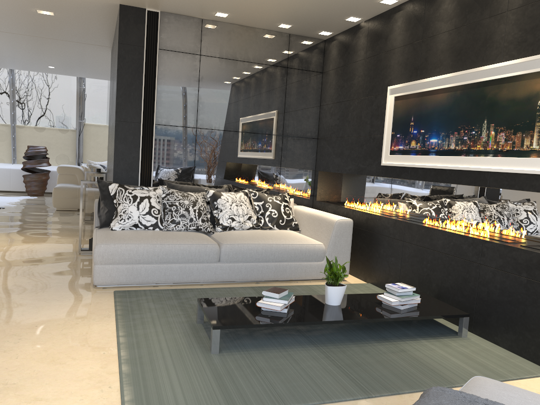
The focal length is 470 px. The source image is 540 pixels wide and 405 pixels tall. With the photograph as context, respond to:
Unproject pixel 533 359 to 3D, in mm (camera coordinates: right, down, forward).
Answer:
(1782, 1059, 3157)

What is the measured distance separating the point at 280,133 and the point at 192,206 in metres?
1.77

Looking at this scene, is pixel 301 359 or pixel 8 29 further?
pixel 8 29

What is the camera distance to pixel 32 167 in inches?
444

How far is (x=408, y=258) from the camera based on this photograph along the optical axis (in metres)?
4.43

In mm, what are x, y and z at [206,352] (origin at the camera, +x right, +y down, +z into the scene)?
(-405, 953, 2981)

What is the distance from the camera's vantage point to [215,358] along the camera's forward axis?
9.50 feet

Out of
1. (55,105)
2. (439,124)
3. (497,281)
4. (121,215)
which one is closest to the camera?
(497,281)

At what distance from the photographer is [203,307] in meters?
3.29

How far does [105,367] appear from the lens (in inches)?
106

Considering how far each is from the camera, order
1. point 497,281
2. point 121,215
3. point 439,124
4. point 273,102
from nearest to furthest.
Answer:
point 497,281 → point 439,124 → point 121,215 → point 273,102

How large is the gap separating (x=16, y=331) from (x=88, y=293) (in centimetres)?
93

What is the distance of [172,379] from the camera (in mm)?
2583

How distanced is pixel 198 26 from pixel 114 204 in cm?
238

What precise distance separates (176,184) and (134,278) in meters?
1.43

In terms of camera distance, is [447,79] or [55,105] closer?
[447,79]

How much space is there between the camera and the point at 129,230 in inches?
185

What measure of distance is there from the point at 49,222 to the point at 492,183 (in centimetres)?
673

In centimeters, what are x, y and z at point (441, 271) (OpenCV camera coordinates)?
(147, 59, 402)

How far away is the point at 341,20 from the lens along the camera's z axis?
536 centimetres

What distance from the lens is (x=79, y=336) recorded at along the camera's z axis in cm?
312

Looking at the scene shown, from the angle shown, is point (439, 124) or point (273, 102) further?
point (273, 102)

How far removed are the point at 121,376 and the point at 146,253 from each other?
1821 mm
